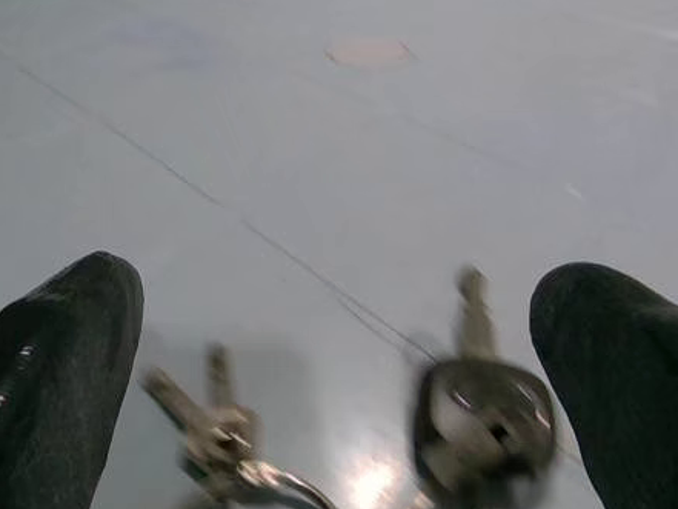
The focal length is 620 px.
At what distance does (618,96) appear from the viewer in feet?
1.062

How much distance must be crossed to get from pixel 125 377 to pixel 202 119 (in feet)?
0.712

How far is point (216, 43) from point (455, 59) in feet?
0.468

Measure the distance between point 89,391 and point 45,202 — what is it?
178 millimetres

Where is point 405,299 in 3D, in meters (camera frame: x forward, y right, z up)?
(0.193, 0.020, -0.013)

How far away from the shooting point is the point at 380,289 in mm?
196

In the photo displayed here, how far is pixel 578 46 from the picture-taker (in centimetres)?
37.9

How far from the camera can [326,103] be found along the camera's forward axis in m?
0.309

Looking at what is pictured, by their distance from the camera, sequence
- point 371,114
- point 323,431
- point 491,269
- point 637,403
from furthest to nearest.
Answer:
point 371,114
point 491,269
point 323,431
point 637,403

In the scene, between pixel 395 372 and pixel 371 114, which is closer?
pixel 395 372

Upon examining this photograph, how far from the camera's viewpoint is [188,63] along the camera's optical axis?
351mm

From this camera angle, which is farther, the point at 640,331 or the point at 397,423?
the point at 397,423

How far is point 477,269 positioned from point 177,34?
10.88 inches

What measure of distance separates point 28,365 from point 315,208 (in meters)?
0.174

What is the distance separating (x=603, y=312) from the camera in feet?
0.288

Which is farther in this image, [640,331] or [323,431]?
[323,431]

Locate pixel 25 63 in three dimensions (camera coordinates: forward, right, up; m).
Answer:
(0.348, -0.181, 0.110)

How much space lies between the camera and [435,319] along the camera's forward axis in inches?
7.30

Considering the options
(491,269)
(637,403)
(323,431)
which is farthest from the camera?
(491,269)

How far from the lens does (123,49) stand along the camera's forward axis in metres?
0.366

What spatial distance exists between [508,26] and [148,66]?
0.737ft

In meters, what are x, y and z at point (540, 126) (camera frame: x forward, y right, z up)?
(0.293, 0.090, 0.058)

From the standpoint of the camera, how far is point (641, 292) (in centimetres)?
9.0
